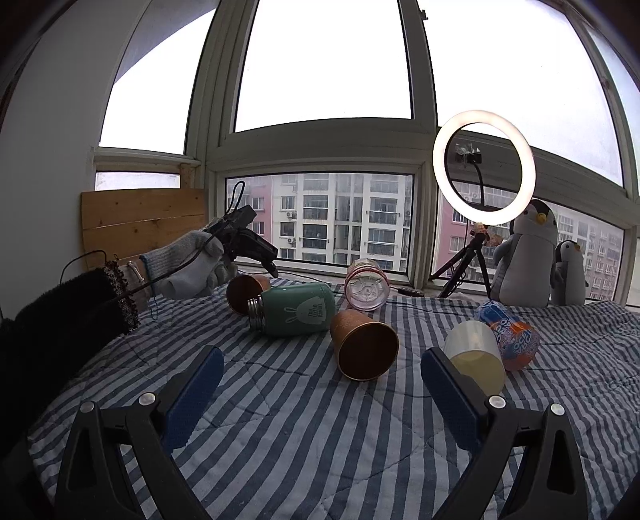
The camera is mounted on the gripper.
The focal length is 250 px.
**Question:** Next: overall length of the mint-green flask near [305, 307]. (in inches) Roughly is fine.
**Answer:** 5 inches

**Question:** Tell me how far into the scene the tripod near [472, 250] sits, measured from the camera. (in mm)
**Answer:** 502 millimeters

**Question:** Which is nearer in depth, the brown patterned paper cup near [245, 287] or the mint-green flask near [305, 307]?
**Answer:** the mint-green flask

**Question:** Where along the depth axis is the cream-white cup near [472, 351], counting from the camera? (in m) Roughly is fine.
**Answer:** 0.20 meters

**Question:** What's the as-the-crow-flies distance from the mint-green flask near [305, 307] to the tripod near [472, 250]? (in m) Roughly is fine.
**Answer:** 0.42 meters

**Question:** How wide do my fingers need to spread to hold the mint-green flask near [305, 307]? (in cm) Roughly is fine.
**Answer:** 7 centimeters

